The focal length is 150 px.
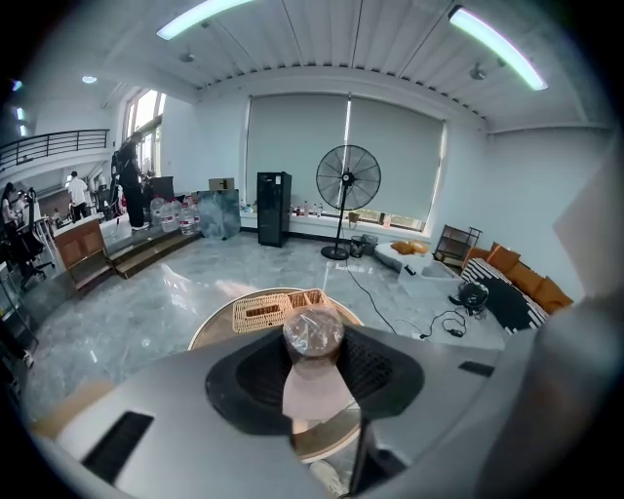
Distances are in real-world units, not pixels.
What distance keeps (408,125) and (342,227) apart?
89.64 inches

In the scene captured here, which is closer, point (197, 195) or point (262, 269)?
point (262, 269)

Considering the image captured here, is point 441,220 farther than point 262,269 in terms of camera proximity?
Yes

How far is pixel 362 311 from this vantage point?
1.204 metres

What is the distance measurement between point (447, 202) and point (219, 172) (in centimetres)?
435.2

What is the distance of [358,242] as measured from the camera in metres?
2.233

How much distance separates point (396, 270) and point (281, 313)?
194.1cm

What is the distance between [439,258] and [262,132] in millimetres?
4083

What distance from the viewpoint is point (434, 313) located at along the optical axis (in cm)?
116.5

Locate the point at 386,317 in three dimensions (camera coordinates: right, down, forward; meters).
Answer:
(0.646, 0.594, 1.146)

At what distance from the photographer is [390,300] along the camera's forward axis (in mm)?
1342

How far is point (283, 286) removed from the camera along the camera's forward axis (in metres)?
1.430

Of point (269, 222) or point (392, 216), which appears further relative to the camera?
point (392, 216)

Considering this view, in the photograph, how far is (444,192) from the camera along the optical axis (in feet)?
6.757

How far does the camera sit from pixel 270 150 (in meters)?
2.327

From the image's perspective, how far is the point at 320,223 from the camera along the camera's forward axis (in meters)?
2.601

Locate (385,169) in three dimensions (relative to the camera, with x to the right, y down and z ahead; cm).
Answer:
(127.9, -142.1, 224.5)

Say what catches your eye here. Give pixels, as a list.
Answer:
- small container (314, 332)
